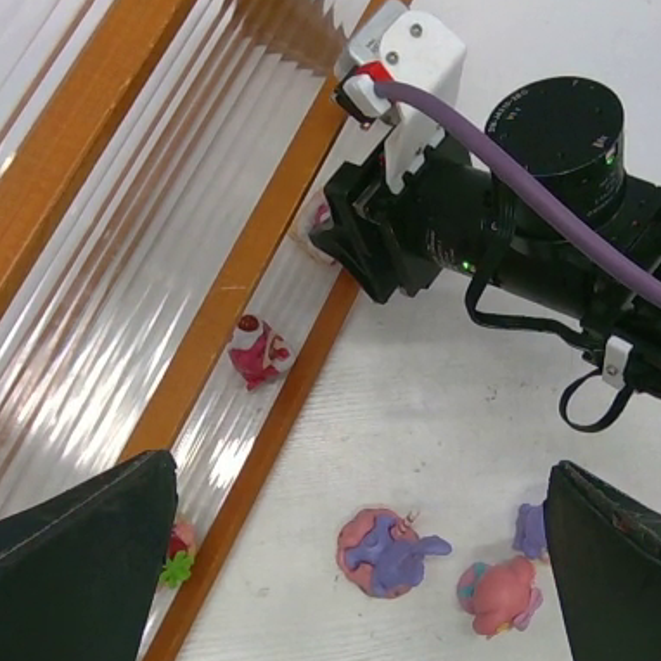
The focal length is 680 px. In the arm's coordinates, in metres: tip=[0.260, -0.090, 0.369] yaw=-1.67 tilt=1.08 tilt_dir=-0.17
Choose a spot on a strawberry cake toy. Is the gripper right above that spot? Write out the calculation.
Strawberry cake toy: pixel (258, 352)
Going straight down, the gripper lands at: (315, 510)
Gap right in the picture ~ -0.043 m
Gap up in the picture ~ 0.102 m
Picture right, in the arm's axes = (cos(yaw), sin(yaw)) = (cos(-1.67), sin(-1.67)) = (-0.099, -0.995)
Picture up, in the arm's axes = (-sin(yaw), cos(yaw)) = (0.995, -0.099)
Move = gap right * picture right + gap up * picture up = -0.043 * (-0.099, -0.995) + 0.102 * (0.995, -0.099) = (0.106, 0.033) m
Target = tip + move = (0.260, -0.090) + (0.106, 0.033) = (0.366, -0.057) m
Distance to move = sqrt(0.106**2 + 0.033**2) = 0.111 m
Lined up (within 0.02 m)? 0.111 >= 0.02, so no
